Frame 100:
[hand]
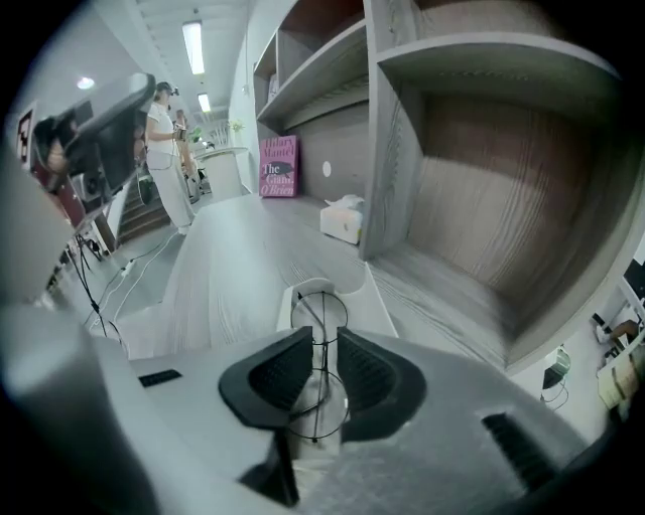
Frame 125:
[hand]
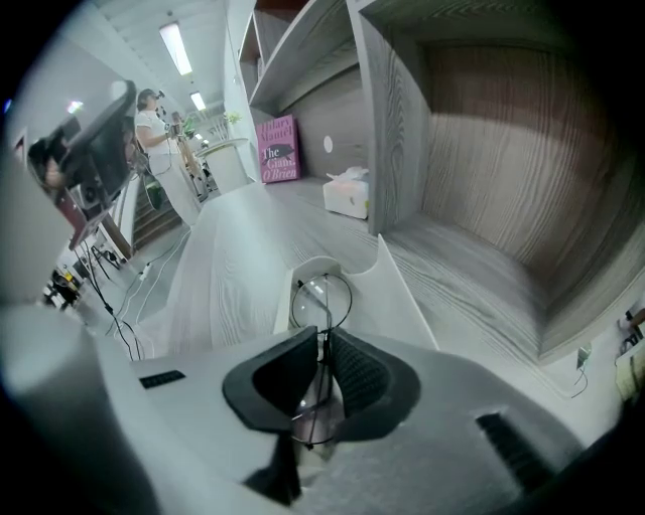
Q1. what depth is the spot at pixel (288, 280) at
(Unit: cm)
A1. About 15.2 cm.

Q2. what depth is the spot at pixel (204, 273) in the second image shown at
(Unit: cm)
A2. It's about 20.3 cm away.

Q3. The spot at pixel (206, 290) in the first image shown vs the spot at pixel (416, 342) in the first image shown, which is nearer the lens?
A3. The spot at pixel (416, 342) in the first image shown, I think.

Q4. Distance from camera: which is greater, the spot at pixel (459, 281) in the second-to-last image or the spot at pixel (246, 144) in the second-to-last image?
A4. Farther: the spot at pixel (246, 144) in the second-to-last image

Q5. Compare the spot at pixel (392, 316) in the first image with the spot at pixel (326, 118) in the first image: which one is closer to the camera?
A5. The nearer one is the spot at pixel (392, 316) in the first image.

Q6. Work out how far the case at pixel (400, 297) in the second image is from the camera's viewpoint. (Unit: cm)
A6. Its depth is about 13.4 cm.

